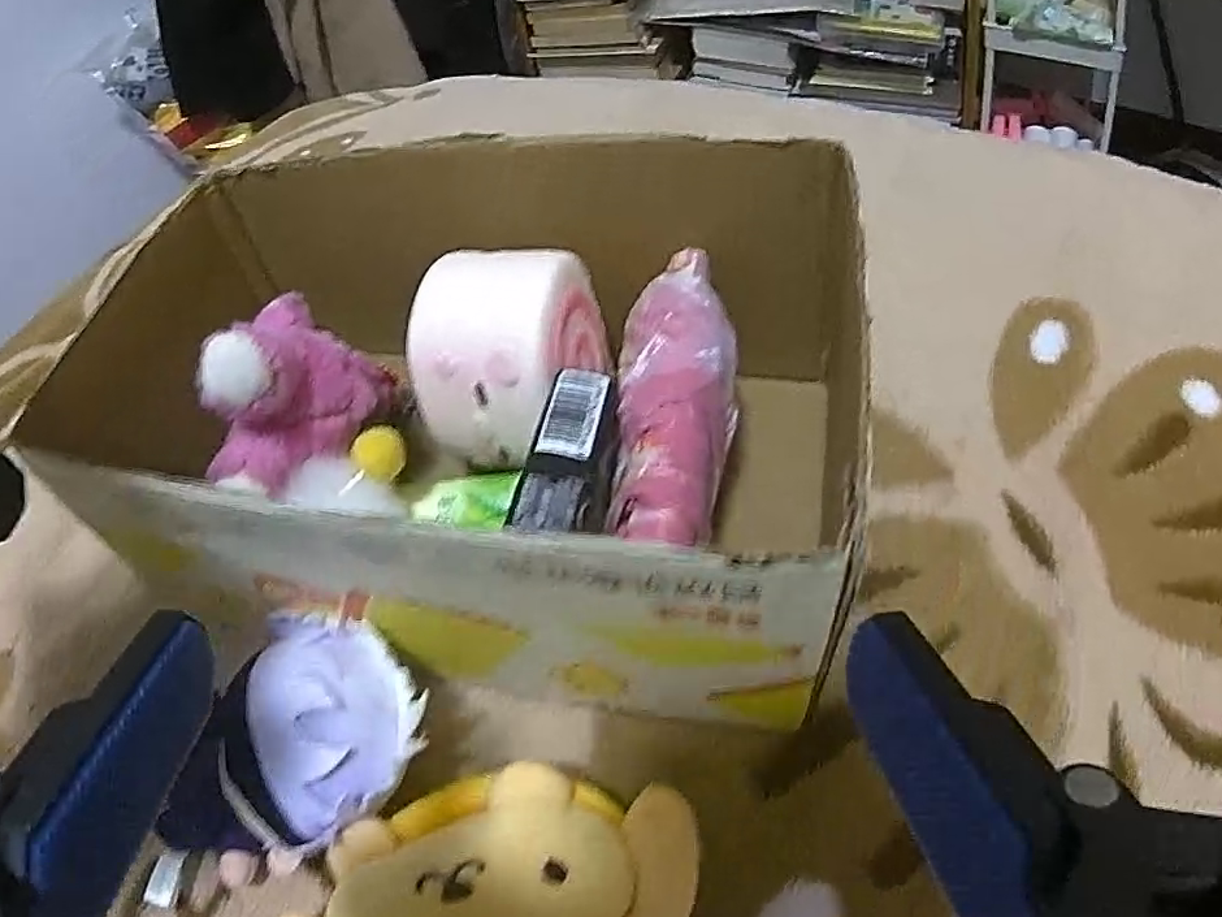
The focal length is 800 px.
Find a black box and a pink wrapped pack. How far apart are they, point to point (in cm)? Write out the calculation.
Black box: at (573, 442), depth ≈ 21.4 cm
Pink wrapped pack: at (677, 403), depth ≈ 21.6 cm
Offset across the image ≈ 3.0 cm
Depth offset = 21.6 - 21.4 = 0.2 cm
Total distance = √(offset across the image² + depth offset²) = √(3.0² + 0.2²) = 3.0 cm
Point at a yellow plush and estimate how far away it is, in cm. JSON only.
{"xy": [495, 898], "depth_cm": 16.7}
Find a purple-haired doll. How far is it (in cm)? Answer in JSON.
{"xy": [313, 729], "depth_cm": 19.7}
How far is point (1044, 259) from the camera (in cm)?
33.1
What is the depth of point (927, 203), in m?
0.382
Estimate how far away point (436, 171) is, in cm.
27.1
